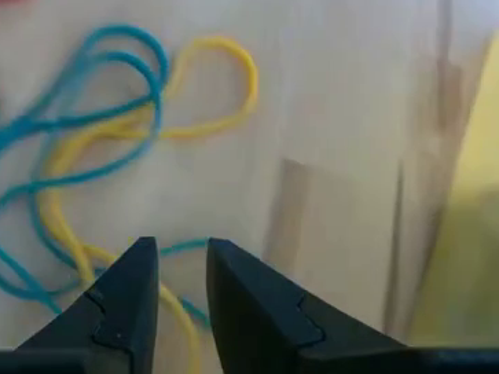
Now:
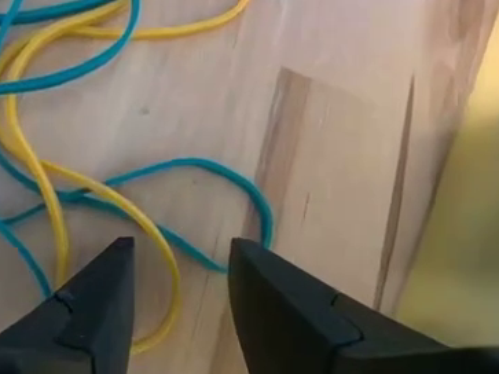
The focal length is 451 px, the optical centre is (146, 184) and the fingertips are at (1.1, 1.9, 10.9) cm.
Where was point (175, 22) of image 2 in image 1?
[191, 123]
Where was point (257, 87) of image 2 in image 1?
[262, 176]
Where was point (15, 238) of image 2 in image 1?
[57, 307]
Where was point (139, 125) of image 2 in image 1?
[163, 212]
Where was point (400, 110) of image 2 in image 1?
[391, 192]
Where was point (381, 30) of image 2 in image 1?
[370, 124]
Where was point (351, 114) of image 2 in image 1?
[346, 196]
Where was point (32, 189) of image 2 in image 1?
[72, 266]
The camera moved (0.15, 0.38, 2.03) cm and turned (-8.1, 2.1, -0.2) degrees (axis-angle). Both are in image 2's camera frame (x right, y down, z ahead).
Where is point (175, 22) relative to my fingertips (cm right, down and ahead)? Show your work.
Match in image 1: (191, 123)
Lens distortion: small
Without the rotation = (191, 123) rotated by (8.1, -2.1, 0.2) degrees = (176, 57)
Disparity in y = 57 − 22 = 35 px
Pixels from centre = 57 − 184 = -127 px
Depth = (focal length × move down − pixels from centre × move ahead) / disparity = (451 × 0.38 − (-127) × 2.03) / 35 = (171.38 − (-257.81)) / 35 = 429.19 / 35 = 12.3 cm
Right of the camera = (x − centre x) × depth / focal length = (175 − 146) × 12.3 / 451 = 0.8 cm
Down from the camera = (y − centre y) × depth / focal length = (22 − 184) × 12.3 / 451 = -4.4 cm
From the fingertips = (right, down, depth) − fingertips = (0.8, -4.4, 12.3) − (1.1, 1.9, 10.9) = (-0.3, -6.3, 1.4) cm
Between the fingers? no
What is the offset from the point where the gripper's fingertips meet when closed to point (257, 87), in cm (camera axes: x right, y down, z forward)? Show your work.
Match in image 1: (262, 176)
Lens distortion: small
Without the rotation = (262, 176) rotated by (8.1, -2.1, 0.2) degrees = (246, 112)
Disparity in y = 112 − 87 = 25 px
Pixels from centre = 112 − 184 = -72 px
Depth = (focal length × move down − pixels from centre × move ahead) / disparity = (451 × 0.38 − (-72) × 2.03) / 25 = (171.38 − (-146.16)) / 25 = 317.54 / 25 = 12.7 cm
Right of the camera = (x − centre x) × depth / focal length = (257 − 146) × 12.7 / 451 = 3.1 cm
Down from the camera = (y − centre y) × depth / focal length = (87 − 184) × 12.7 / 451 = -2.7 cm
From the fingertips = (right, down, depth) − fingertips = (3.1, -2.7, 12.7) − (1.1, 1.9, 10.9) = (2.0, -4.6, 1.8) cm
Between the fingers? no
